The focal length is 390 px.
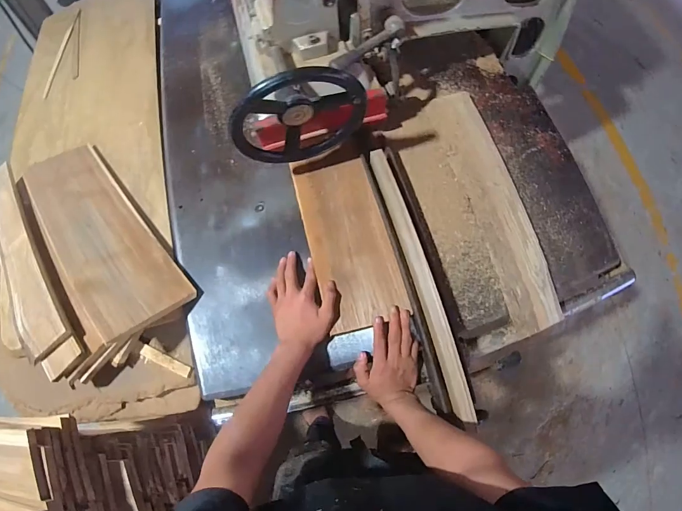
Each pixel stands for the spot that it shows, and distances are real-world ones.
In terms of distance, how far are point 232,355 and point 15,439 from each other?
17.28 inches

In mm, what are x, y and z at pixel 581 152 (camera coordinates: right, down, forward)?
(1229, -490, 1654)

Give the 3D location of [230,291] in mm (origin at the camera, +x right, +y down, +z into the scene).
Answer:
(-203, 68, 701)

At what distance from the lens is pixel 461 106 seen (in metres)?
0.784

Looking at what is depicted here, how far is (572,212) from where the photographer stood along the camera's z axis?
72.9cm

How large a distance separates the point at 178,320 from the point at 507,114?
843 millimetres

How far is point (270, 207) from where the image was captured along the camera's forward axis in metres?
0.750

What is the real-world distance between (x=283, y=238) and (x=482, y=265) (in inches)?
14.99

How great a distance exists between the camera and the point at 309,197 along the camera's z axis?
0.728 m

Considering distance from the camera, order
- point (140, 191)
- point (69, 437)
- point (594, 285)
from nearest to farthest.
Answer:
point (69, 437) < point (594, 285) < point (140, 191)

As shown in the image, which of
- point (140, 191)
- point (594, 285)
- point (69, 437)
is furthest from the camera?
point (140, 191)

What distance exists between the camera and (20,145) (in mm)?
842

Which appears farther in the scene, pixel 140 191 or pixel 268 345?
pixel 140 191

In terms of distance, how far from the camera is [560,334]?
1.445 m

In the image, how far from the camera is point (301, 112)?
58.6 centimetres

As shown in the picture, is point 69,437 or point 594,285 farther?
point 594,285

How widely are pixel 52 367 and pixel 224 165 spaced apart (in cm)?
55.0

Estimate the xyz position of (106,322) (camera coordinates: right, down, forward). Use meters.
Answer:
(-0.395, 0.121, 0.571)

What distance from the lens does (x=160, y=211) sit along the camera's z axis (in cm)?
77.1

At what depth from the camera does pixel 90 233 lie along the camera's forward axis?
2.197 feet

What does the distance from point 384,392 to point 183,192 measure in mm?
563

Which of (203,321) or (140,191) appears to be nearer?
(203,321)

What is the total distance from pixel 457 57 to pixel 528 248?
526 mm
